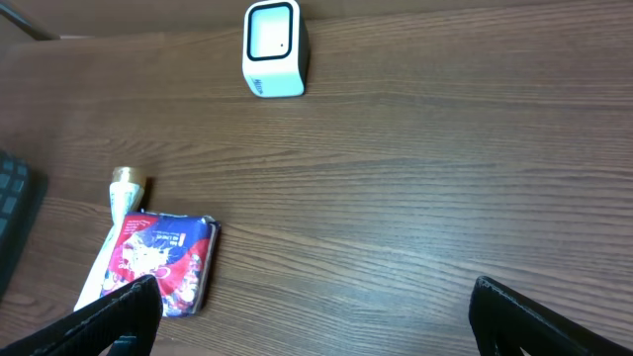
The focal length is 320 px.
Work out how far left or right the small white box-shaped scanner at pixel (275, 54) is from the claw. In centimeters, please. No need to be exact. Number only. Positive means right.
-6
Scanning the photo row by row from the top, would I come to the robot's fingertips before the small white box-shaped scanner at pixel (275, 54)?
no
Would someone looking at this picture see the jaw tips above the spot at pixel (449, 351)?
yes
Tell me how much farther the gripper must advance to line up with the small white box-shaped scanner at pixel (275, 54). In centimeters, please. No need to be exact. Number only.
43
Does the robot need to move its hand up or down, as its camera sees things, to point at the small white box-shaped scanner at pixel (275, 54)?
up
